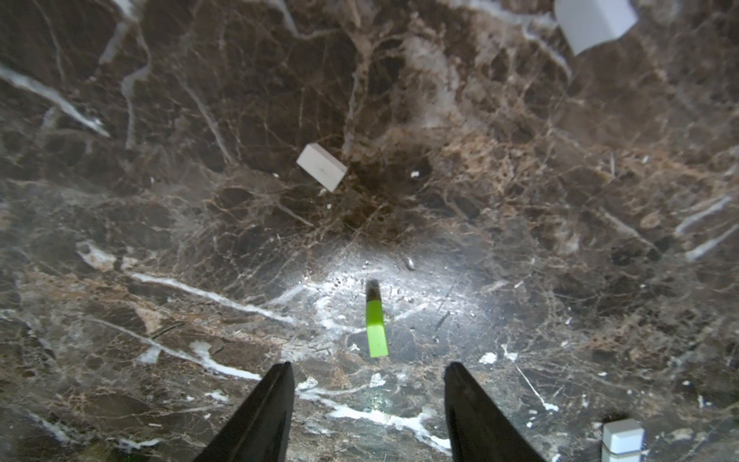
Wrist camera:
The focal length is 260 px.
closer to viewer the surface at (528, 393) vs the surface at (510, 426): the surface at (510, 426)
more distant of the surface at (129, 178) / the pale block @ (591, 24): the surface at (129, 178)
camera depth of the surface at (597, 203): 4.5 in
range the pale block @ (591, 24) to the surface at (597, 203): 2.6 in
